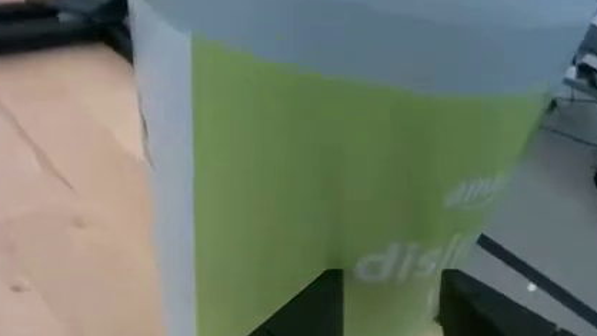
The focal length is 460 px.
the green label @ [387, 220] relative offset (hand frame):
left by 2 mm, up by 18 mm and back by 4 mm
